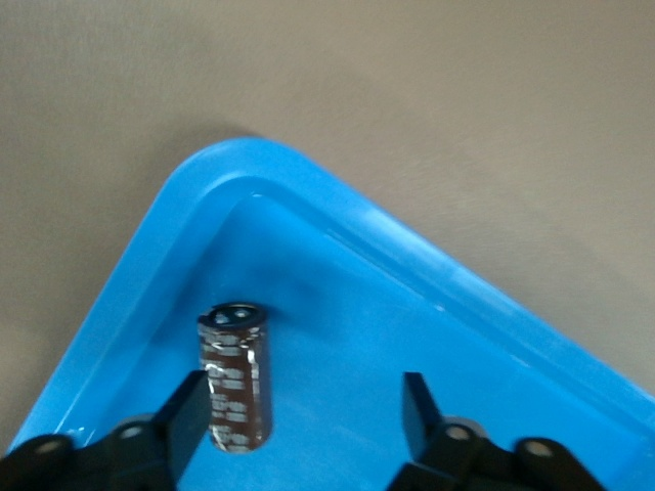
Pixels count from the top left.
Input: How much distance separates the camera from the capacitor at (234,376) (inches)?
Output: 6.2 in
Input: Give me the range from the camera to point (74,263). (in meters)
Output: 0.173 m
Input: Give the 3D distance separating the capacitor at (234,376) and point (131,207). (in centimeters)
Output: 8.4 cm
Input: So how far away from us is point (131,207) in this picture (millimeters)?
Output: 169 mm
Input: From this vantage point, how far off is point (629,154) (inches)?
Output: 7.4 in
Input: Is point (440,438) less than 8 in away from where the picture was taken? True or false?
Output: true
